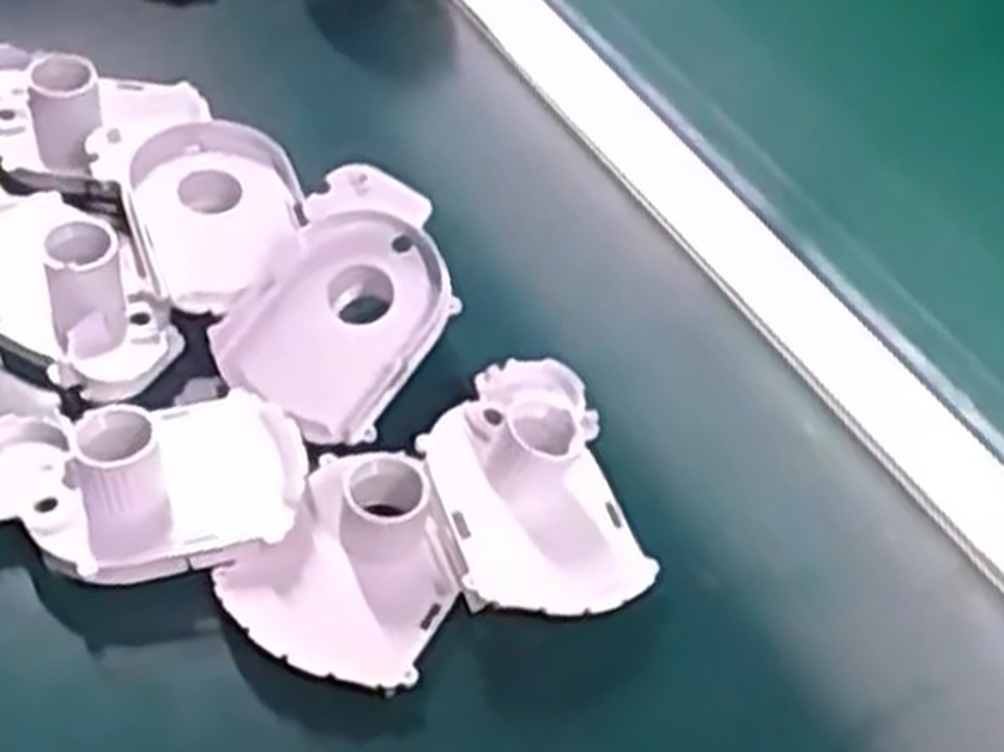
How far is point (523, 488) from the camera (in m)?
0.436
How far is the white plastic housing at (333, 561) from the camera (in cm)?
42.9
